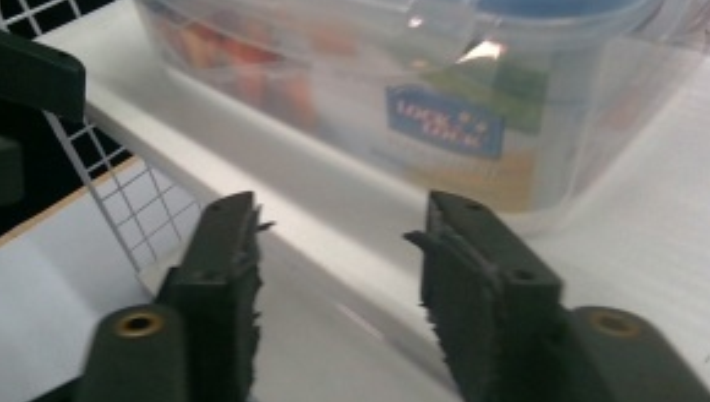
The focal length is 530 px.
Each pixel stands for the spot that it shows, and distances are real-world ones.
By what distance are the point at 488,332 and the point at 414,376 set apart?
0.254 m

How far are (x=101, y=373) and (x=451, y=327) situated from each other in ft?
0.179

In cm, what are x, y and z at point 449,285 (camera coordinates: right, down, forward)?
(1.5, 1.4, 9.0)

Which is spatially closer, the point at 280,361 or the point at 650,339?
the point at 650,339

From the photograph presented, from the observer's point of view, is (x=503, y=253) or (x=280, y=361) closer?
(x=503, y=253)

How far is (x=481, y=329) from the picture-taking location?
79 millimetres

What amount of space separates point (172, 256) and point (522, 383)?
1.211 feet

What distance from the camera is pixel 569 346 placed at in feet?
0.233

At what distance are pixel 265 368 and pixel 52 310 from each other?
19.5 cm

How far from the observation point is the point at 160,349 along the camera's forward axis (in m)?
0.061

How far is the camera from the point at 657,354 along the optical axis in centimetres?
6.8

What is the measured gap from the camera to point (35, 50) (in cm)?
18.2

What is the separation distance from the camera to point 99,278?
412mm

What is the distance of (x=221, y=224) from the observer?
0.091 metres

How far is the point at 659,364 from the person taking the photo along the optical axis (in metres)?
0.066

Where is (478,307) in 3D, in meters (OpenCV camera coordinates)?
(0.018, 0.016, 0.080)

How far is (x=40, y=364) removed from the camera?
360mm

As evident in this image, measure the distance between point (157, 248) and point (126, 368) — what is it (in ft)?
1.304

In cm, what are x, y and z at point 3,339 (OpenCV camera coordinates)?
(-26.9, 10.6, 37.8)

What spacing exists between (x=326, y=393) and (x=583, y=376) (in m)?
0.267
